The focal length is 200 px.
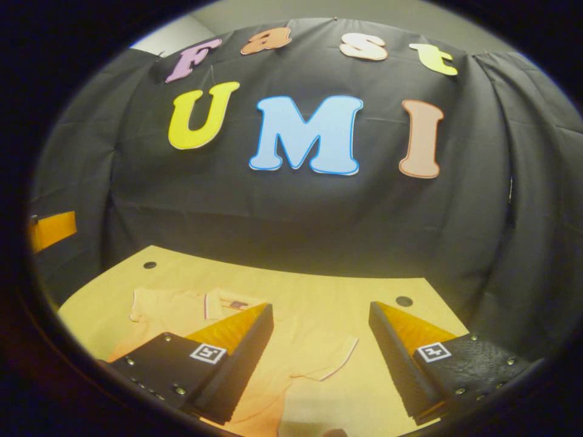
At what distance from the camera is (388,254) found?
584mm

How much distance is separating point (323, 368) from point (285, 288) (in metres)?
0.294

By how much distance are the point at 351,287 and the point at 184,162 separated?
2.535 feet

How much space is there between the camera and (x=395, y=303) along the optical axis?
42.9cm

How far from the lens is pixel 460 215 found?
474 millimetres

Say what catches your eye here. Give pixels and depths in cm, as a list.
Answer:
- shirt (297,357): 27.2 cm
- tabletop (320,285): 54.1 cm

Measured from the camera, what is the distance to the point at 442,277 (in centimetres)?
52.3

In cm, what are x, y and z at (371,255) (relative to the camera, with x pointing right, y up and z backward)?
(26.4, -14.3, -59.6)

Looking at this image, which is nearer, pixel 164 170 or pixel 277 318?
pixel 277 318

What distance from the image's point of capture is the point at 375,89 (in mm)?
465

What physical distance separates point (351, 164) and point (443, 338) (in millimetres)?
565

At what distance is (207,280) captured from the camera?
0.531m

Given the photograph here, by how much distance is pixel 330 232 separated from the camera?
607 millimetres

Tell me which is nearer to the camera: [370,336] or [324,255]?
[370,336]

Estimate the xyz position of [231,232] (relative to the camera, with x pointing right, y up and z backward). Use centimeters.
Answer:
(-21.8, -5.6, -66.9)

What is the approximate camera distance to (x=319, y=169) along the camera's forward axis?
57.4 centimetres

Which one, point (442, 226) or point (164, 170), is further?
point (164, 170)

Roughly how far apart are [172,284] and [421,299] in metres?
0.748
